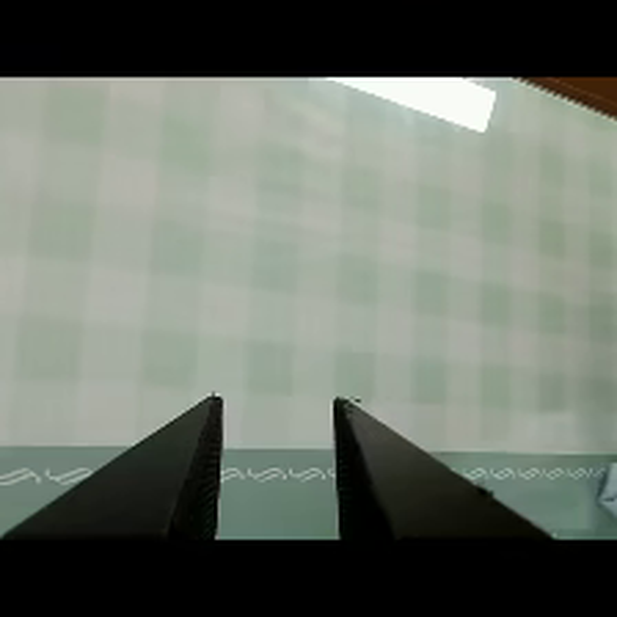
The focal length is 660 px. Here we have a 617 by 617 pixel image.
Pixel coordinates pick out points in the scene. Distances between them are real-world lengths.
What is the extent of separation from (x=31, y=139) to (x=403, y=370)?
12.95 inches

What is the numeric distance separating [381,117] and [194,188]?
191mm

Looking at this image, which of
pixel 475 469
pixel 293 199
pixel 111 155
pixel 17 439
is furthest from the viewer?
pixel 475 469

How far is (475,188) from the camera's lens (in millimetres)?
612

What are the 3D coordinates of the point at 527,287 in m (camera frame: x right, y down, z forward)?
(0.230, -0.030, 0.634)

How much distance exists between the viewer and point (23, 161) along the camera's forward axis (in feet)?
1.362

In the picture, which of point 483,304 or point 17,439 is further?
point 483,304

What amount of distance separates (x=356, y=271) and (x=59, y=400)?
250 millimetres

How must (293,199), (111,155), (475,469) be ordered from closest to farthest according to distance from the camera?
(111,155)
(293,199)
(475,469)

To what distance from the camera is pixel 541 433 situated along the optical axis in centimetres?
62.3

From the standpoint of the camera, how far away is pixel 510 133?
644 millimetres

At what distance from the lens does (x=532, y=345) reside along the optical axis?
2.064 feet

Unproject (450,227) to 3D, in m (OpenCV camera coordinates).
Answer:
(0.146, -0.082, 0.591)

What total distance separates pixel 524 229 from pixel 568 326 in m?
0.108

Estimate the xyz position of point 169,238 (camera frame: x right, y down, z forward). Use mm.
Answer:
(-81, -56, 458)

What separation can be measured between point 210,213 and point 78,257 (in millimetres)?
101

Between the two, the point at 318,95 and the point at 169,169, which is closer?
the point at 169,169

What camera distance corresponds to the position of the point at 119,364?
16.96 inches

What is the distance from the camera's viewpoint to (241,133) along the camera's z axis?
495 mm

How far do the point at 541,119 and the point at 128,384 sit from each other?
0.495 m

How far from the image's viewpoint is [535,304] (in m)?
0.637

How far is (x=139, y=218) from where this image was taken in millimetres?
448

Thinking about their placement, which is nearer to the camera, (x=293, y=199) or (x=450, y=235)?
(x=293, y=199)
